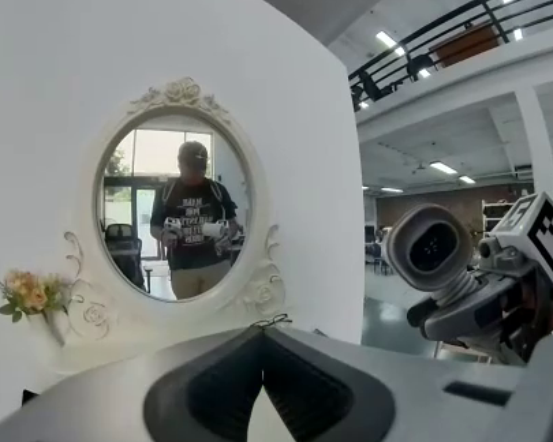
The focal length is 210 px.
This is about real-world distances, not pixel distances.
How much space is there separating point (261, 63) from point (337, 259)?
830 mm

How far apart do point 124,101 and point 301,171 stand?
60.9 cm

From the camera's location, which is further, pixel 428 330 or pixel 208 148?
pixel 208 148

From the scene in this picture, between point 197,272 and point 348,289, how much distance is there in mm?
652

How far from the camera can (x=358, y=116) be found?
2.990m

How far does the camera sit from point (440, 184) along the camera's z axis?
5276mm

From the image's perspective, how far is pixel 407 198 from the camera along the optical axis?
18.631ft

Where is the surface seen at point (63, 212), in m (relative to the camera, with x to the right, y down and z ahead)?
(-0.528, -0.028, 0.362)

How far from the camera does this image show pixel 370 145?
3.286 meters

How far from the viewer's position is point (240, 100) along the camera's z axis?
62.5 cm

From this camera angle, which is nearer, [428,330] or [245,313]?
[428,330]

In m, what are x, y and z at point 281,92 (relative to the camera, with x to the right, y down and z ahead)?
(0.028, -0.491, 0.719)

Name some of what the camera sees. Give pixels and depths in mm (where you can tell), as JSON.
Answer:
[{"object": "oval mirror", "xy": [176, 203]}, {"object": "dryer", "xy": [433, 250], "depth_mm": 146}]

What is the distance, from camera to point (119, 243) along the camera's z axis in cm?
46.1

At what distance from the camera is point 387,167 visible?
4419 mm

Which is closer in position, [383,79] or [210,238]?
[210,238]

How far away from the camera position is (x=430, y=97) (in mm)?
1986

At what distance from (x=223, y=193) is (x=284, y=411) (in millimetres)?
584
